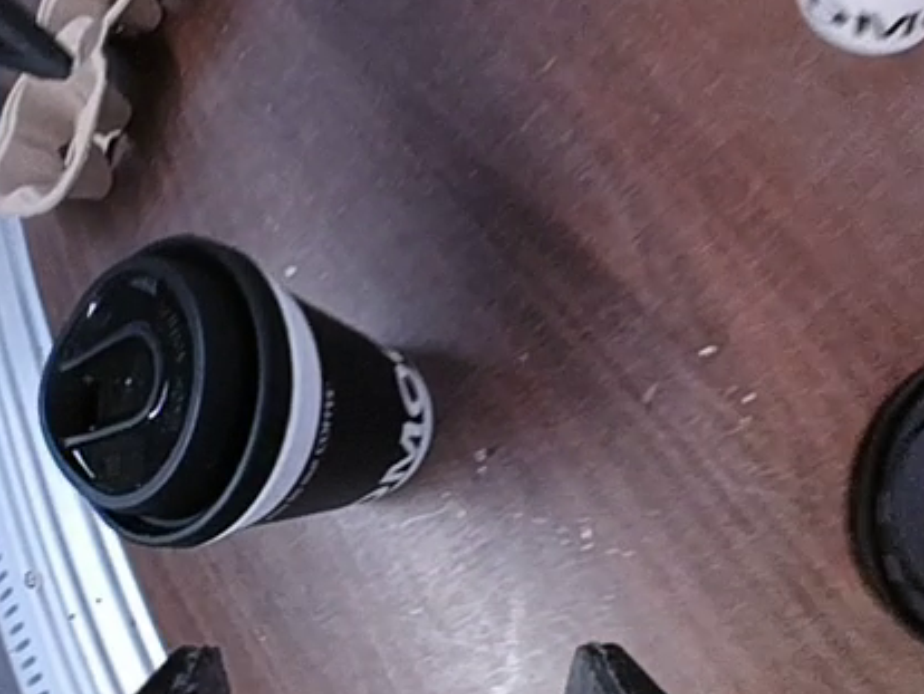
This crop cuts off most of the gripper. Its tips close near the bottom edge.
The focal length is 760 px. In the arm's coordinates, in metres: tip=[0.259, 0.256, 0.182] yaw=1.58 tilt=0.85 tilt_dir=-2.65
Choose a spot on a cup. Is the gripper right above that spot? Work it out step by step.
Cup: pixel (228, 396)
Going straight down, the gripper lands at: (634, 579)
Gap right in the image ≈ -0.071 m
Gap up in the image ≈ 0.055 m
Image right, in the arm's axes = (cos(yaw), sin(yaw)) = (cos(1.58), sin(1.58)) = (-0.009, 1.000)
Image up, in the arm's axes = (-sin(yaw), cos(yaw)) = (-1.000, -0.009)
Move = gap right × image right + gap up × image up = -0.071 × (-0.009, 1.000) + 0.055 × (-1.000, -0.009) = (-0.054, -0.071) m
Target = tip + move = (0.259, 0.256) + (-0.054, -0.071) = (0.205, 0.185) m
Distance to move = √((-0.054)² + (-0.071)²) = 0.089 m
Lined up (within 0.02 m)? 0.089 ≥ 0.02, so no
